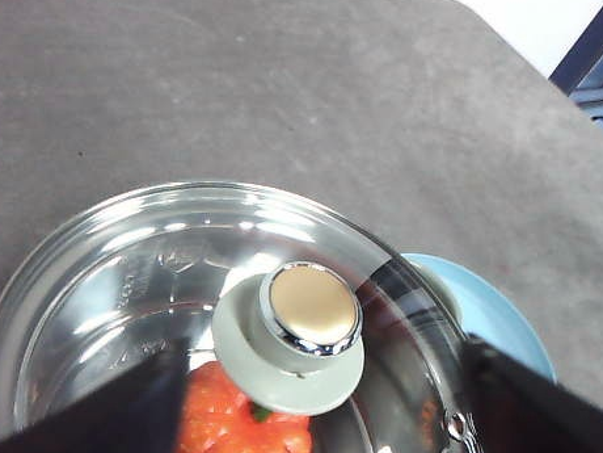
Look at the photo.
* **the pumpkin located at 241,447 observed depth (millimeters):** 287
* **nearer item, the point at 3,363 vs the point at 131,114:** point at 3,363
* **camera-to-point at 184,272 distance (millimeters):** 351
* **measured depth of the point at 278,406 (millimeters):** 241
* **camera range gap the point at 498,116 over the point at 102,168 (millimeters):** 340
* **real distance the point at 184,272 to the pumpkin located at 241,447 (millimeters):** 109
